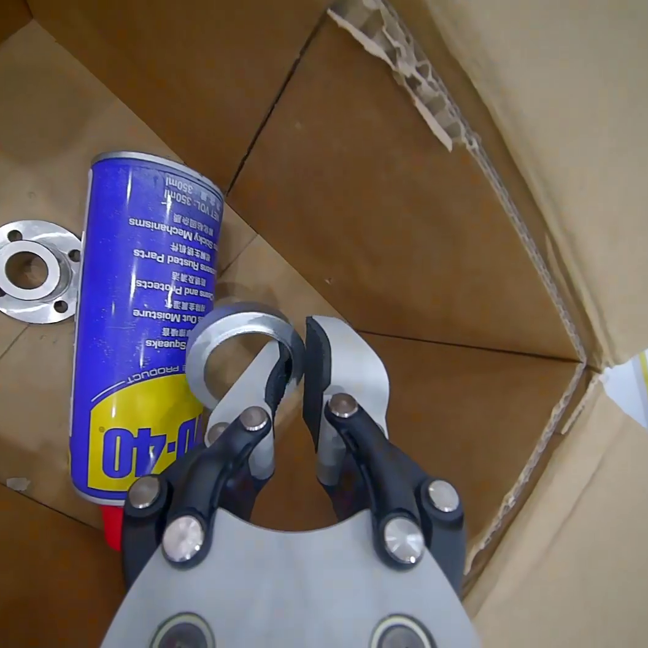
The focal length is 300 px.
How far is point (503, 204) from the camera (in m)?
0.090
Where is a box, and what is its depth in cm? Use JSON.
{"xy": [481, 183], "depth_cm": 8.8}
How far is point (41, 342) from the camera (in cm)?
17.4
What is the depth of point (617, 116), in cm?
7.8
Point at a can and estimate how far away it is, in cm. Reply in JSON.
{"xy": [154, 215], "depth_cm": 14.7}
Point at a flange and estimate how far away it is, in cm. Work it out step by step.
Pixel: (31, 262)
Endpoints: (24, 321), (33, 220)
Size in the image = √((33 - 24)² + (321 - 220)²) = 101 px
True size ≈ 5.8 cm
Depth = focal length × true size / size in the image = 300 × 5.8 / 101 = 17.2 cm
